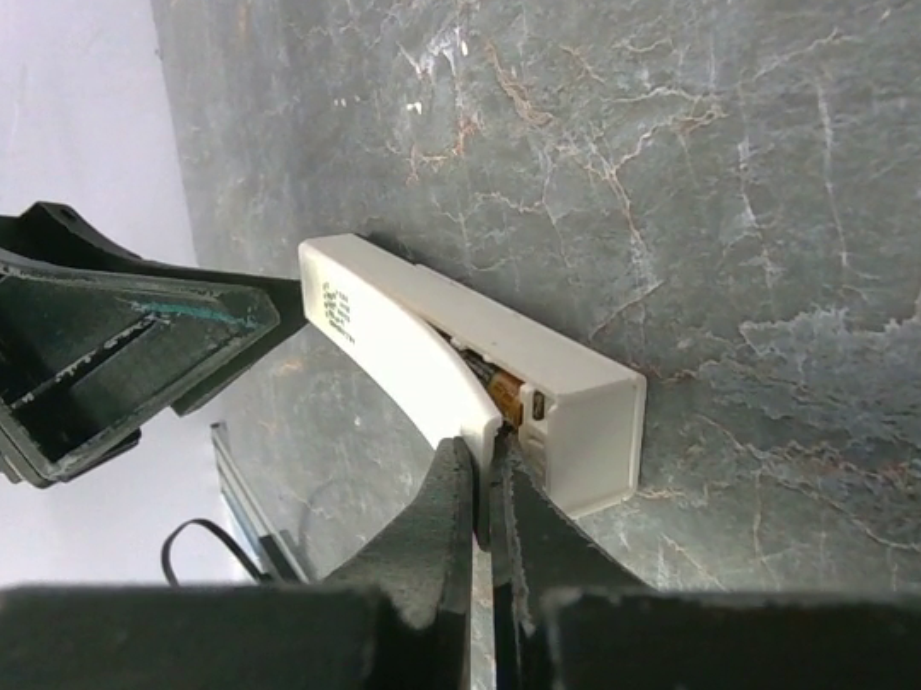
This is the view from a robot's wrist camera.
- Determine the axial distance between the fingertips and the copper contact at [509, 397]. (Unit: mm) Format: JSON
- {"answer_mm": 8}
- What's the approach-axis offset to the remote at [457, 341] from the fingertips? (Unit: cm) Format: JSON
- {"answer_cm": 2.8}
